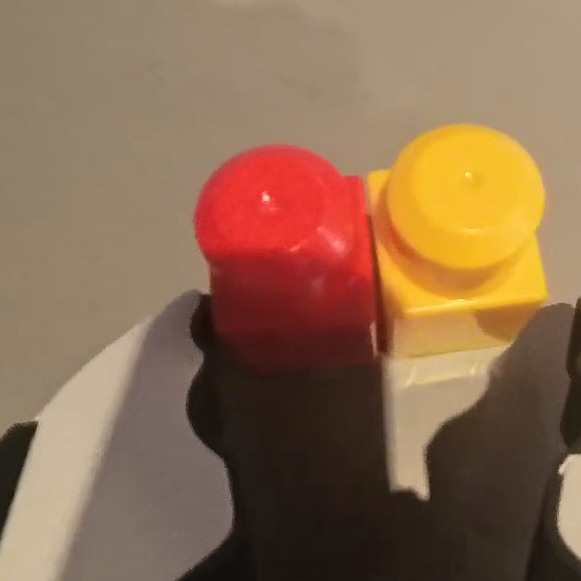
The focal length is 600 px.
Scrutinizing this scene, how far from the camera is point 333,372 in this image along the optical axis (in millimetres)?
148

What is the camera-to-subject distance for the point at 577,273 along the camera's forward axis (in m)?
0.146

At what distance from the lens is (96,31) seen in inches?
7.57

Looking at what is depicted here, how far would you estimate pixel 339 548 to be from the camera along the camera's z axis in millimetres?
135

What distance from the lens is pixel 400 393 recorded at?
14.4cm
